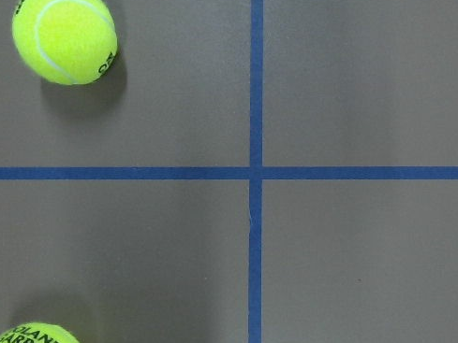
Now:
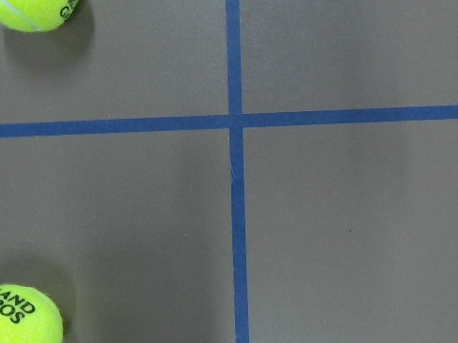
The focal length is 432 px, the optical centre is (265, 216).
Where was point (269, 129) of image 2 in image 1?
[286, 182]
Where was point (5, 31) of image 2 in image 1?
[42, 82]
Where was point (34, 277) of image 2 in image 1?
[57, 313]
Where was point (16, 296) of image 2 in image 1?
[45, 336]
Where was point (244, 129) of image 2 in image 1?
[264, 181]
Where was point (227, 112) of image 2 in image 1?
[248, 164]
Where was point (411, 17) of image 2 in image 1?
[420, 84]
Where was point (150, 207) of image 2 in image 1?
[172, 251]
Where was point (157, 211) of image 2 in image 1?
[178, 255]
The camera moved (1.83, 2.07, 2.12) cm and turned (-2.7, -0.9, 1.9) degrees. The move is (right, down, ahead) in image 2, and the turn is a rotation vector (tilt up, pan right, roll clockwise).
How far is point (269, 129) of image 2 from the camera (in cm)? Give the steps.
Match in image 1: (286, 182)
Lens distortion: small
With the camera's turn undone = (286, 182) rotated by (2.7, 0.9, -1.9) degrees = (291, 161)
Shift in y = 161 - 129 = 32 px
Pixels from centre = 161 - 216 = -55 px
Depth = (focal length * move down - pixels from centre * move ahead) / shift = (432 * 2.07 - (-55) * 2.12) / 32 = (894.24 - (-116.6)) / 32 = 1010.84 / 32 = 31.6 cm
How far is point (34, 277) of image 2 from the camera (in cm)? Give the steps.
Match in image 1: (57, 313)
Lens distortion: small
With the camera's turn undone = (57, 313) rotated by (2.7, 0.9, -1.9) degrees = (70, 298)
Shift in x = 70 - 34 = 36 px
Pixels from centre = 70 - 265 = -195 px
Depth = (focal length * move right - pixels from centre * move ahead) / shift = (432 * 1.83 - (-195) * 2.12) / 36 = (790.56 - (-413.4)) / 36 = 1203.96 / 36 = 33.4 cm
